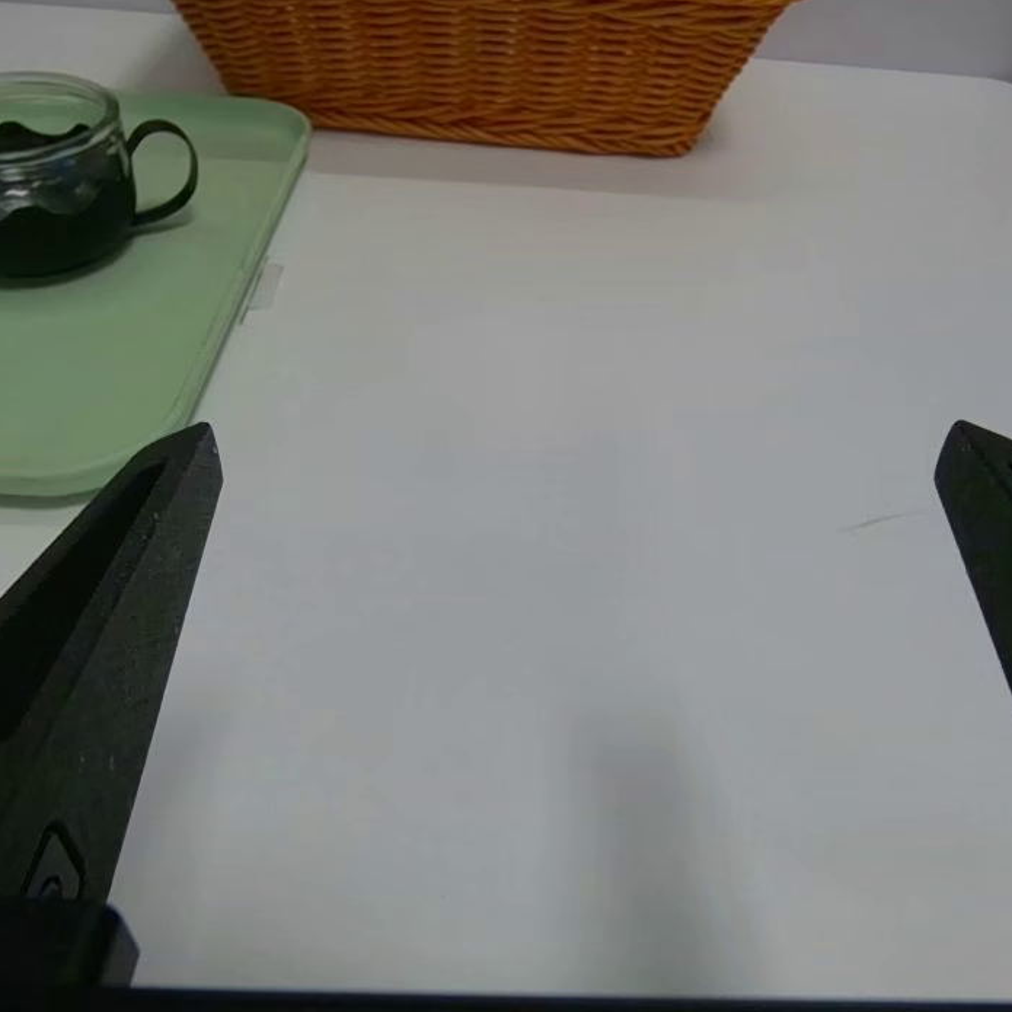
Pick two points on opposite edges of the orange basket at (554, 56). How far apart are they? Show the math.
Real span ≈ 24.1 cm
Edge pixels: (211, 59), (746, 59)
Span in the image = 746 - 211 = 535 px
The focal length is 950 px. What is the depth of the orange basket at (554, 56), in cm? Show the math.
Depth = focal length * real span / span in the image = 950 * 24.1 / 535 = 42.8 cm
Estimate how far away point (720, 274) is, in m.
0.378
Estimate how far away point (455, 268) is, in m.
0.369
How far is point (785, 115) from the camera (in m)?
0.512
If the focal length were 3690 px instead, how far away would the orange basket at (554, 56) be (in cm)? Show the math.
Depth = focal length * real span / span in the image = 3690 * 24.1 / 535 = 166.2 cm
